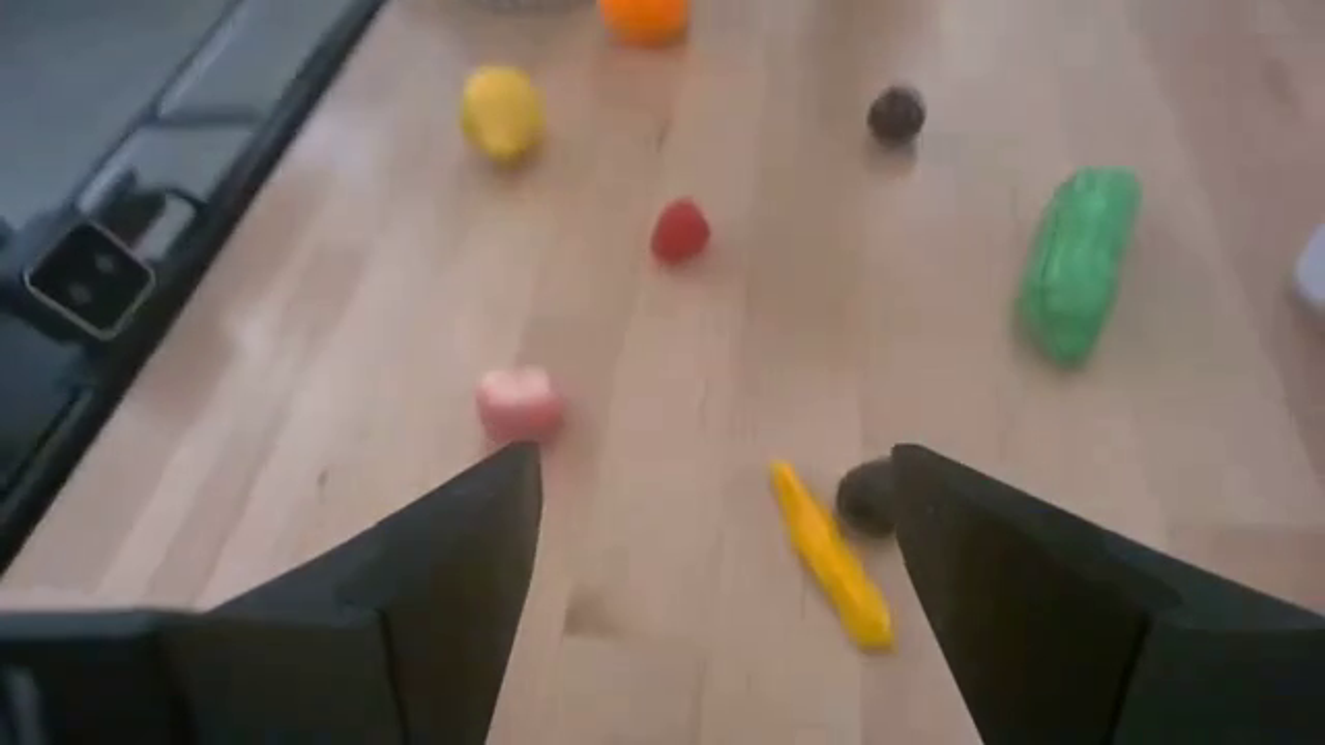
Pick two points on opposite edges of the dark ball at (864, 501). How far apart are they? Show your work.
True span ≈ 2.3 cm
Opposite edges: (864, 464), (864, 537)
Span in the image = 537 - 464 = 73 px
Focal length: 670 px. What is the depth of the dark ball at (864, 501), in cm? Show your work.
Distance from the camera = focal length · true span / span in the image = 670 · 2.3 / 73 = 21.1 cm
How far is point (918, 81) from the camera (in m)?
0.344
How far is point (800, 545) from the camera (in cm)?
22.0
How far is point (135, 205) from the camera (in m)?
0.331
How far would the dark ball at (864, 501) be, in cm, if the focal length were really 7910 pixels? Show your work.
Distance from the camera = focal length · true span / span in the image = 7910 · 2.3 / 73 = 249.2 cm
